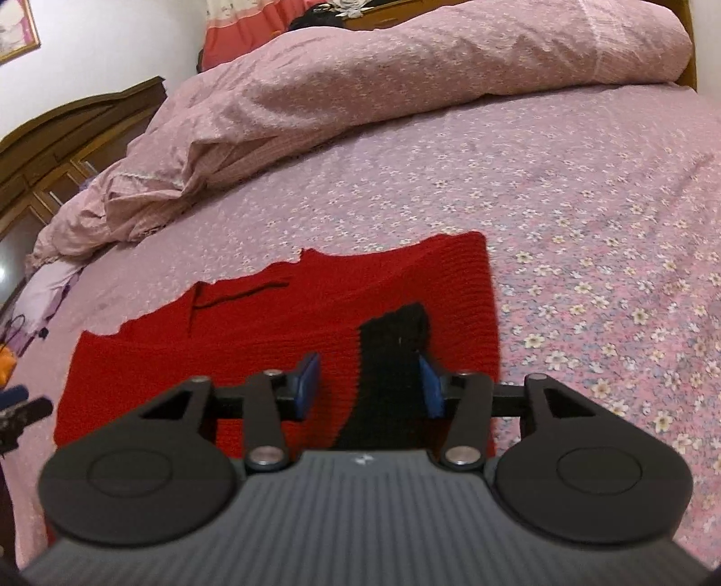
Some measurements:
Looking at this photo, is the surface at column 120, row 62 or the surface at column 185, row 125 farther from where the picture was taken? the surface at column 120, row 62
please estimate depth for the surface at column 578, row 409
Measure in centimeters. 6.9cm
Now determine: the surface at column 472, row 288 or the surface at column 344, row 214, which is farther from the camera? the surface at column 344, row 214
For this image, determine the depth of the surface at column 463, row 469. Measure in centimeters. 5.2cm
What's the camera depth reading for the surface at column 159, row 226? Measure in centimeters. 60.1cm
Estimate the real-world distance between the surface at column 159, row 226 and the surface at column 344, row 214. Measure in centimeters. 47.8cm
